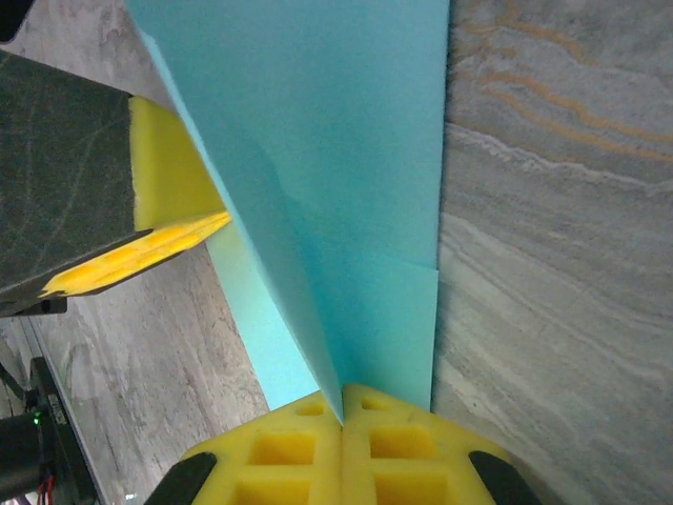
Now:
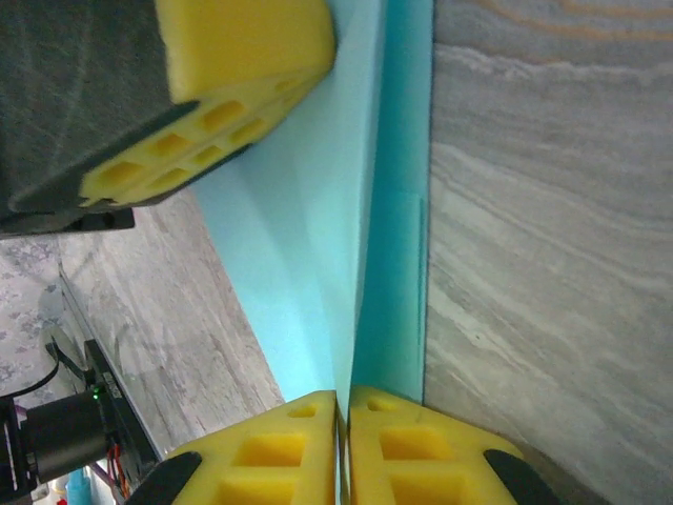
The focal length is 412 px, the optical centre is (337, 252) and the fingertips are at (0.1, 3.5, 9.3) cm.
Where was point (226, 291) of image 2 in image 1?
[209, 326]
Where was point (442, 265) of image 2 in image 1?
[445, 331]
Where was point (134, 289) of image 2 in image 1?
[101, 310]
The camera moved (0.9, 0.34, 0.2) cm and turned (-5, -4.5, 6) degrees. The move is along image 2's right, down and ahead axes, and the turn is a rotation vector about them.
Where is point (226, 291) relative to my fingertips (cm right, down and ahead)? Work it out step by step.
Same point in image 1: (209, 326)
Lens distortion: small
Without the rotation = (209, 326) rotated by (5, 4.5, -6) degrees = (251, 299)
Disparity in x = 251 - 226 = 25 px
Pixels from centre = 251 - 337 = -86 px
Depth = (focal length * move right - pixels from centre * move ahead) / disparity = (412 * 0.9 - (-86) * 0.2) / 25 = (370.8 - (-17.2)) / 25 = 388 / 25 = 15.5 cm
Right of the camera = (x - centre x) * depth / focal length = (226 - 337) * 15.5 / 412 = -4.2 cm
Down from the camera = (y - centre y) * depth / focal length = (291 - 252) * 15.5 / 412 = 1.5 cm
From the fingertips = (right, down, depth) - fingertips = (-4.2, 1.5, 15.5) - (0.1, 3.5, 9.3) = (-4.3, -2.0, 6.2) cm
Between the fingers? no
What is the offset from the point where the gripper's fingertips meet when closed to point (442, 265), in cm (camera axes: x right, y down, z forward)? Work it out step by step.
Same point in image 1: (445, 331)
Lens distortion: small
Without the rotation = (445, 331) rotated by (5, 4.5, -6) degrees = (485, 282)
Disparity in x = 485 - 442 = 43 px
Pixels from centre = 485 - 337 = 148 px
Depth = (focal length * move right - pixels from centre * move ahead) / disparity = (412 * 0.9 - 148 * 0.2) / 43 = (370.8 - 29.6) / 43 = 341.2 / 43 = 7.9 cm
Right of the camera = (x - centre x) * depth / focal length = (442 - 337) * 7.9 / 412 = 2.0 cm
Down from the camera = (y - centre y) * depth / focal length = (265 - 252) * 7.9 / 412 = 0.2 cm
From the fingertips = (right, down, depth) - fingertips = (2.0, 0.2, 7.9) - (0.1, 3.5, 9.3) = (1.9, -3.3, -1.4) cm
Between the fingers? no
